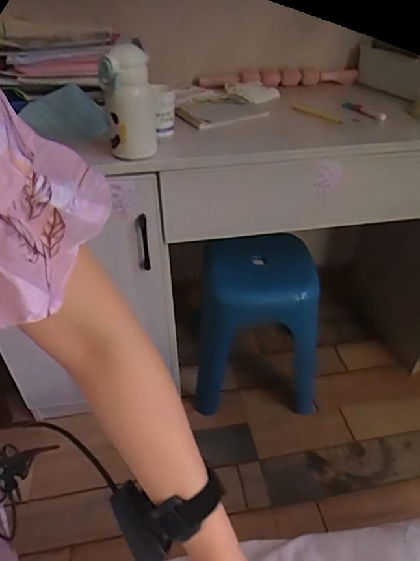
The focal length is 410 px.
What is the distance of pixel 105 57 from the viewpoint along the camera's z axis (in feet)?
2.144

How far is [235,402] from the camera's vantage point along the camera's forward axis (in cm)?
121.8

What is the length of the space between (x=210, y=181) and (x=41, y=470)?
2.886 feet

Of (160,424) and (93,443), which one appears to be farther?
(93,443)

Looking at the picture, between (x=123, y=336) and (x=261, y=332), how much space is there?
1.173m

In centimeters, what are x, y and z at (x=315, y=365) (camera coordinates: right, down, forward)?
(33.6, 27.1, 129.8)

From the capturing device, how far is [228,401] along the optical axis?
1220 millimetres

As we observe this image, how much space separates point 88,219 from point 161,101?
64.4cm

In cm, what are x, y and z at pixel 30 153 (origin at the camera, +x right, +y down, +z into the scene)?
(-10.7, -7.6, 24.1)

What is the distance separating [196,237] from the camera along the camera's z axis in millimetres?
854

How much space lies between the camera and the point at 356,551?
46.4 centimetres

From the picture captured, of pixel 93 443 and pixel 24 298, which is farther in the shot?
pixel 93 443

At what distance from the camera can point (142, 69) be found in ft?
2.277

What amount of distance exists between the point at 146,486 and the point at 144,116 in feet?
2.053

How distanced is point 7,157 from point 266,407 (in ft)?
3.659

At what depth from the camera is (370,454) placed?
3.583 ft

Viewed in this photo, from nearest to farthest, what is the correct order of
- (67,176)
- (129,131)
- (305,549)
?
(67,176) → (305,549) → (129,131)

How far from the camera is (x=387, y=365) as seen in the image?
130.5 centimetres

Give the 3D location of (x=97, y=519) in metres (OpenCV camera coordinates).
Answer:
(-0.275, 0.582, 0.990)

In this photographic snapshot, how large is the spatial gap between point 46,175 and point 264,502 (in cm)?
99.2

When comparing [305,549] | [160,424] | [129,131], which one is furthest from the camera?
[129,131]

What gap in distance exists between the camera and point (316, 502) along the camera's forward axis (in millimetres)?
980

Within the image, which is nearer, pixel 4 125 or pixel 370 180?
pixel 4 125
